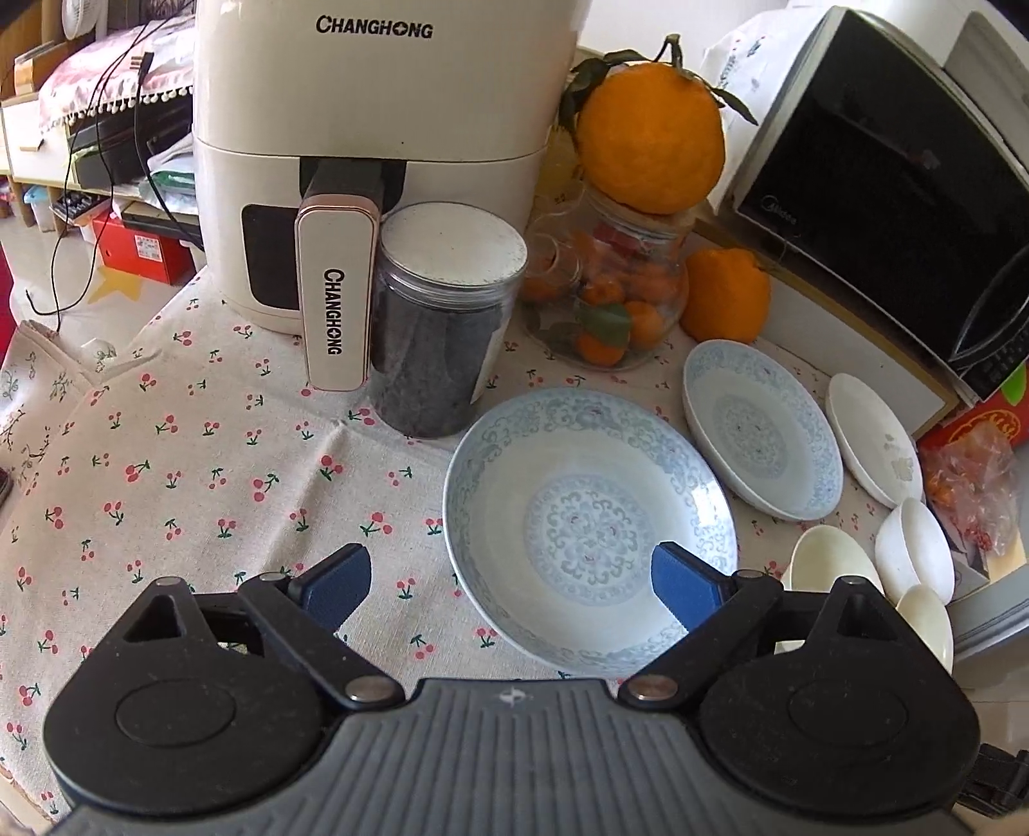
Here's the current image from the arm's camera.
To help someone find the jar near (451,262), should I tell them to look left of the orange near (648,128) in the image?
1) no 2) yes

2) yes

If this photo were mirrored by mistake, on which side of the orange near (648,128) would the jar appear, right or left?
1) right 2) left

1) right

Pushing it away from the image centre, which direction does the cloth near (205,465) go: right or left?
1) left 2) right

1) left

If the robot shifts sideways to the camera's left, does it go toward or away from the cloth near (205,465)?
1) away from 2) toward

2) toward

